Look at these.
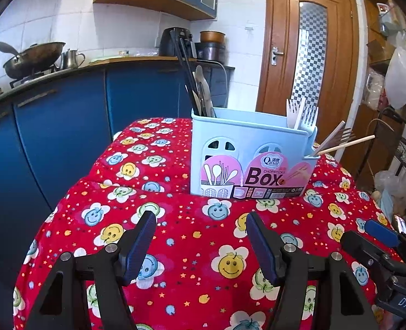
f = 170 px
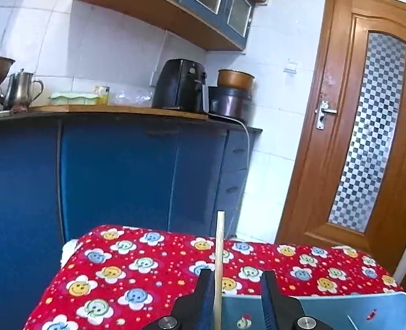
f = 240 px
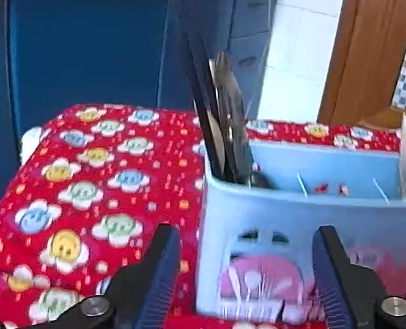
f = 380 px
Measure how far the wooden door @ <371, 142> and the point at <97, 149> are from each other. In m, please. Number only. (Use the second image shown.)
1.374
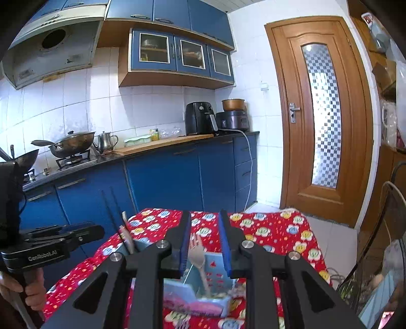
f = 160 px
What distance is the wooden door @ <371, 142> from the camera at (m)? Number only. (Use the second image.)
1.172
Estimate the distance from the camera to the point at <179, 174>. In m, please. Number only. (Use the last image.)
0.921
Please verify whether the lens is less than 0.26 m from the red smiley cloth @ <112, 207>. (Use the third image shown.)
No.
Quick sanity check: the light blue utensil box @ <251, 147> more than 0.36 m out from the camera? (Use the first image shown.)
No.
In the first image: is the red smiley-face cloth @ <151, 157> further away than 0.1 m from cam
Yes.
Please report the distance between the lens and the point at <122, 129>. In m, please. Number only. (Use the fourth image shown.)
1.082
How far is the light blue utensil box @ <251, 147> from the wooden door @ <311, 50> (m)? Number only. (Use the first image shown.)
1.501
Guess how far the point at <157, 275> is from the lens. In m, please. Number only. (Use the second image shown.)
0.304
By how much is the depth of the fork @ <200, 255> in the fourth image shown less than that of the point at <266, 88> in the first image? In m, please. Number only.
1.143
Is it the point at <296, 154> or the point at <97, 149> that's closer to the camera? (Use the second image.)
point at <97, 149>
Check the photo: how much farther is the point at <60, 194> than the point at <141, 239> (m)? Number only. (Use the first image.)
0.408
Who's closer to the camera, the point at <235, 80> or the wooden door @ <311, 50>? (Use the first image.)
wooden door @ <311, 50>
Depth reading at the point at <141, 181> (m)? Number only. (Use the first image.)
0.261
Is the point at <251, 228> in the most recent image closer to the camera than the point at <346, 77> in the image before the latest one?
Yes.
